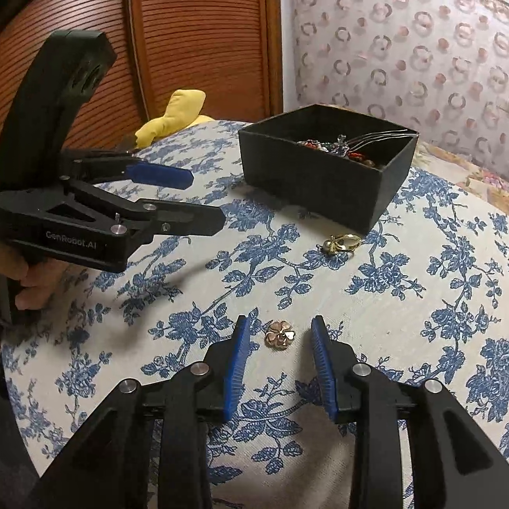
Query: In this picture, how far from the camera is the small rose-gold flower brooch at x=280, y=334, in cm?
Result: 12.6 centimeters
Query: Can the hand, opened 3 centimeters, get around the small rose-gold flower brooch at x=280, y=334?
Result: yes
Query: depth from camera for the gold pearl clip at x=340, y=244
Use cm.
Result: 17.0 centimeters
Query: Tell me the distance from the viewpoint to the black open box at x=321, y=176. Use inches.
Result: 6.4 inches
